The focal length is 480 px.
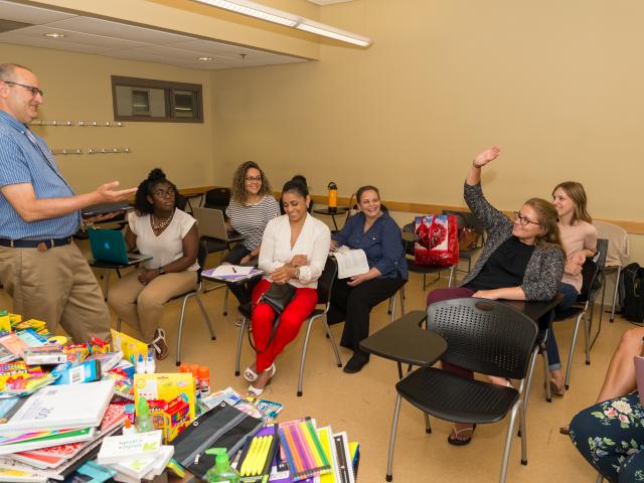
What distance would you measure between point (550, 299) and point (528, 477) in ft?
2.98

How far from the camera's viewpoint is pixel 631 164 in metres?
4.37

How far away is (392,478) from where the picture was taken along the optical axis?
7.55ft

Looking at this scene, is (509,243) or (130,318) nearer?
(509,243)

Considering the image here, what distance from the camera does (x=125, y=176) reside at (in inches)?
242

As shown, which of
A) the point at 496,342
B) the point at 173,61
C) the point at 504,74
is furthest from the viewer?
the point at 173,61

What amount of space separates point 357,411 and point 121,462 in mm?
1898

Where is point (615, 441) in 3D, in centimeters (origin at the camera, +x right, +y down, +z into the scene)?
(113, 77, 187)

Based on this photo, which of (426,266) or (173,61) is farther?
(173,61)

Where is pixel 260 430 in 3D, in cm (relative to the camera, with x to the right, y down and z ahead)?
(-18, 56, 145)

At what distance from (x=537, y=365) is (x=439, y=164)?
2630 mm

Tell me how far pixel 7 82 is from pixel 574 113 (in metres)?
4.50

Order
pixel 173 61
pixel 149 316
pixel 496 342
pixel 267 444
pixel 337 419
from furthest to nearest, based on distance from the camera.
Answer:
pixel 173 61 → pixel 149 316 → pixel 337 419 → pixel 496 342 → pixel 267 444

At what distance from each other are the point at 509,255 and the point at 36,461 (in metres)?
2.58

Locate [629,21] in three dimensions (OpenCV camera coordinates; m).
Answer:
(2.68, -1.91, 4.21)

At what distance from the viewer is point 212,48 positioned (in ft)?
17.6

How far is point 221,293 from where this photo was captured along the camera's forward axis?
504 centimetres

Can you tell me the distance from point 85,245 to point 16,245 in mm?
3694

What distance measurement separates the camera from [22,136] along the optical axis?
2.30 meters

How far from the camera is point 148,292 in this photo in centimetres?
339

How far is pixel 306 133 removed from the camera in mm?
6383

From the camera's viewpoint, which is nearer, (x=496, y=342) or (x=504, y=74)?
(x=496, y=342)

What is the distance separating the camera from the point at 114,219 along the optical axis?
211 inches
